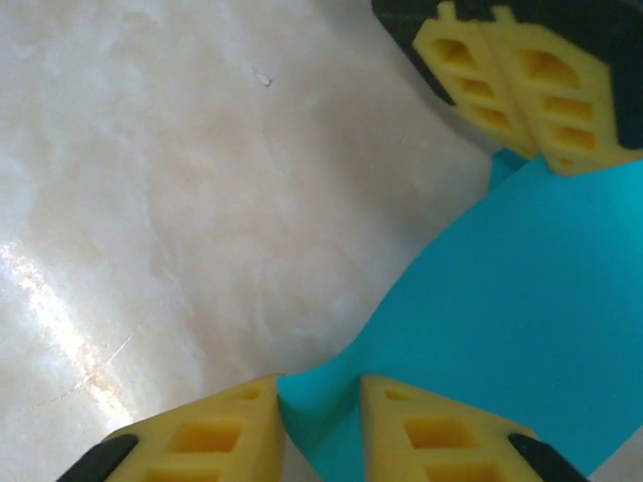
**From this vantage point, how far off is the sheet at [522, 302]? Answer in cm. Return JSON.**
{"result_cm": 11.8}

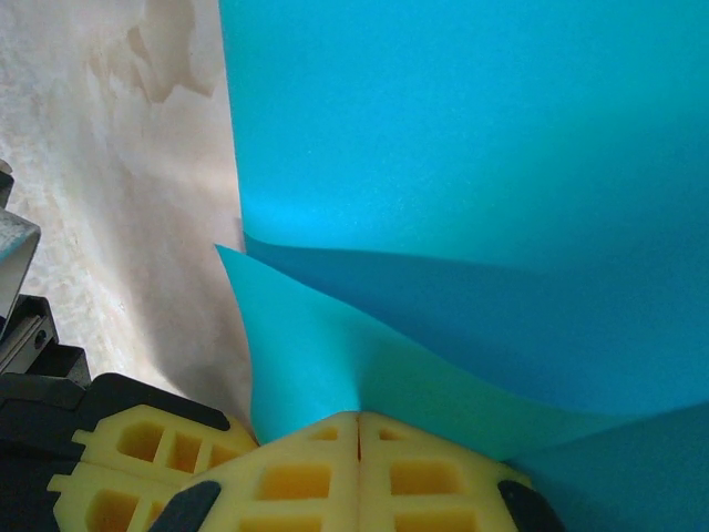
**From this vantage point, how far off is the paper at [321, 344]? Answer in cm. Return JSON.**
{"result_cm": 9.6}

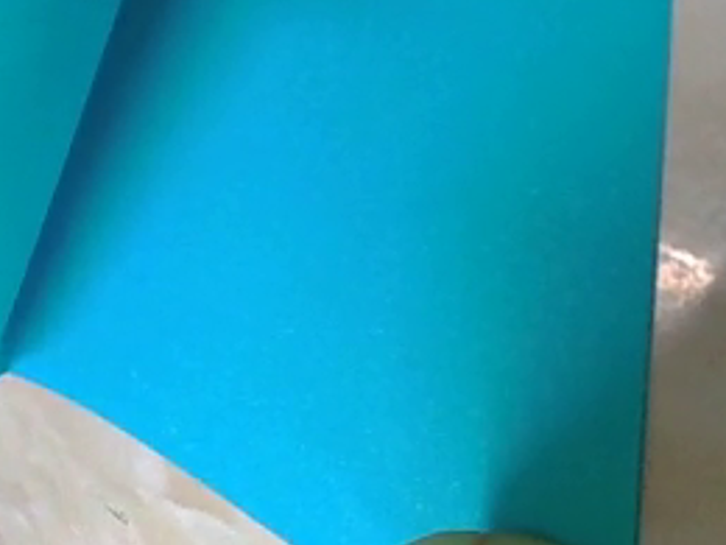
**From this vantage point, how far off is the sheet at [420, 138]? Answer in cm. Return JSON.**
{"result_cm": 8.3}

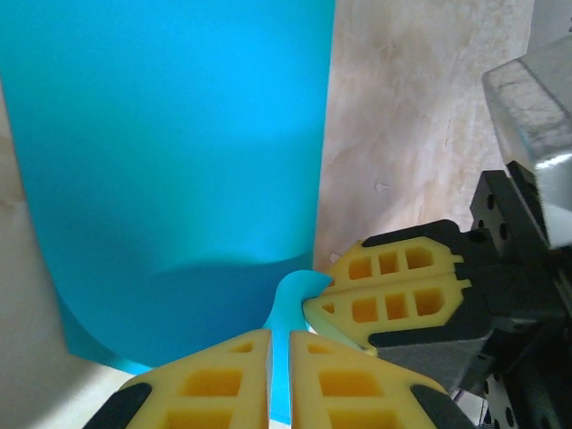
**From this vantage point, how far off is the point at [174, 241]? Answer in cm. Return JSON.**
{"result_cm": 10.1}

